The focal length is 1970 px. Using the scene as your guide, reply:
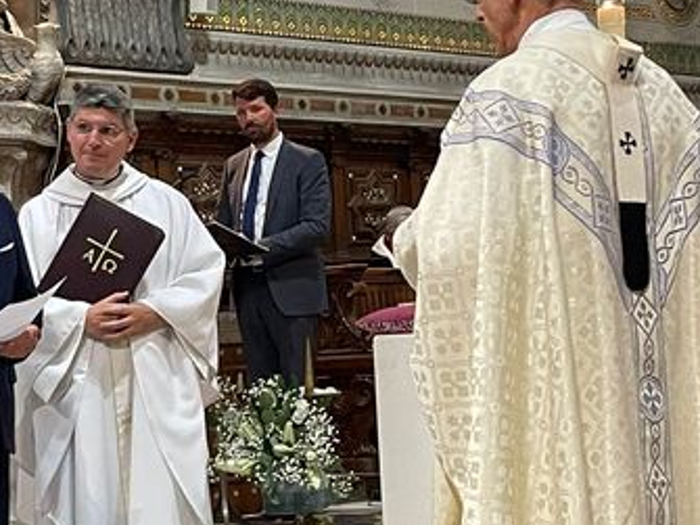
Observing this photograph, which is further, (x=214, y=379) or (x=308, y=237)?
(x=308, y=237)

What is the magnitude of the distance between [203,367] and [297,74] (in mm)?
5738

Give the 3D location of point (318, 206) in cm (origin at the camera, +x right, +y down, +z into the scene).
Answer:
(-12, -21, 750)

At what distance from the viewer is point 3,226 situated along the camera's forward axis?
16.3 ft

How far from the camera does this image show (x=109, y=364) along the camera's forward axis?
17.6 ft

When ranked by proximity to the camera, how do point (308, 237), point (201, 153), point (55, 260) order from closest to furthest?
point (55, 260) < point (308, 237) < point (201, 153)

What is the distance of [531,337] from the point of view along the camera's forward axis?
11.8ft

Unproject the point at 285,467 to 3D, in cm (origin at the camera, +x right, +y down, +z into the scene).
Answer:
(-19, 60, 580)

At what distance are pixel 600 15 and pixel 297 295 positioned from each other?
3.04 m

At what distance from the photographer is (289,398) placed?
19.4 ft

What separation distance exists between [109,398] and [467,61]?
275 inches

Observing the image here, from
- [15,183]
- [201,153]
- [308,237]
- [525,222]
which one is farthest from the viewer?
[201,153]

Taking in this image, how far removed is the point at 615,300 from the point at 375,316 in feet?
6.24

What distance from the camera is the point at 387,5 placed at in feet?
38.4

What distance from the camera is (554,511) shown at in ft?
11.7

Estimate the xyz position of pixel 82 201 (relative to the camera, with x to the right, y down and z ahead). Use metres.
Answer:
(-0.75, -0.17, 5.50)

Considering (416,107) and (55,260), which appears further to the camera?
(416,107)

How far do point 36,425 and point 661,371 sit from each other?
225 centimetres

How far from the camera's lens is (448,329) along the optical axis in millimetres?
3614

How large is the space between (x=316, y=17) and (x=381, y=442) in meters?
7.00

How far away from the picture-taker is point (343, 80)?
37.1 feet

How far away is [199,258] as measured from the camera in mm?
5536

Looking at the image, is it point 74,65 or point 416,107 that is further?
point 416,107
